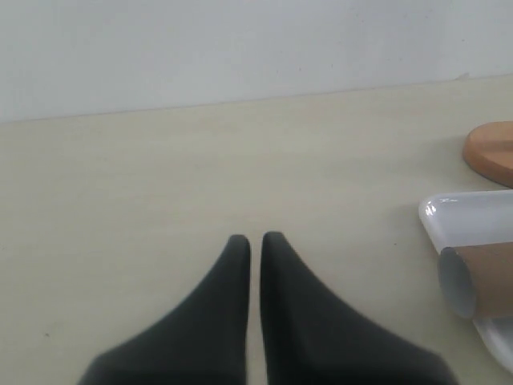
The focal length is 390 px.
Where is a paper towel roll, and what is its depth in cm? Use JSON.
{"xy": [474, 273], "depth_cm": 26.4}
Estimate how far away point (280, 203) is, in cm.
43.6
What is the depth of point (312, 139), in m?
0.55
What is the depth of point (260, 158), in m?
0.52
